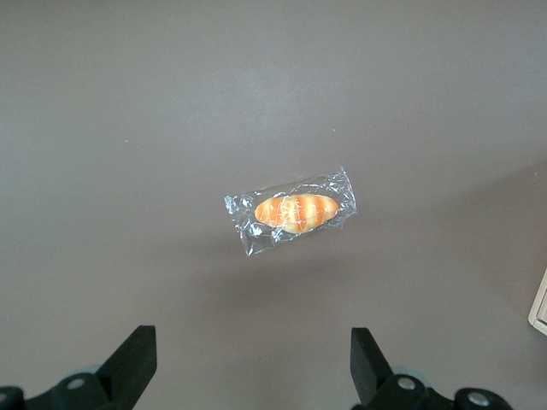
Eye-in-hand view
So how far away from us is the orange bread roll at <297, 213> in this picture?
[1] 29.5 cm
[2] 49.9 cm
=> [2] 49.9 cm
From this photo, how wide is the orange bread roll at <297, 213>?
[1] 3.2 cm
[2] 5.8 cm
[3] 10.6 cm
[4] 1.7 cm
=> [2] 5.8 cm
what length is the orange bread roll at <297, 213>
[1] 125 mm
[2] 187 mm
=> [1] 125 mm
